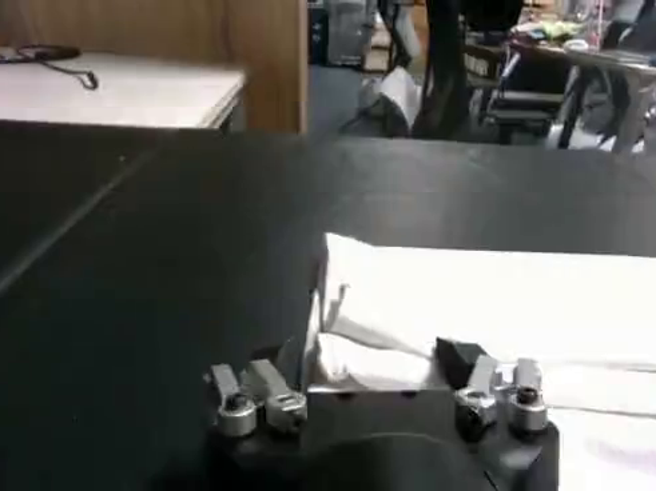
What's the depth of the spot near (524,314) in this frame? Reply in plain English. Measured from the camera, the spot near (524,314) is 0.260 m away.
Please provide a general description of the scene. A robotic gripper with metal linkages is positioned over a black surface, on which a bright white, sheet-like item lies to the right. Behind it are a white tabletop with a dark cable and a wooden panel. Further back, a cluttered room contains chairs and assorted items.
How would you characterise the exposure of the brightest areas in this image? Overexposed, with little visible detail.
What depth does the camera see the spot at (540,40) at? Reply in plain English. The spot at (540,40) has a depth from the camera of 1.989 m.
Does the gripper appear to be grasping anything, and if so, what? The gripper's fingers overlap a white, sheet-like item in the view, but it is not clear whether they are grasping it.
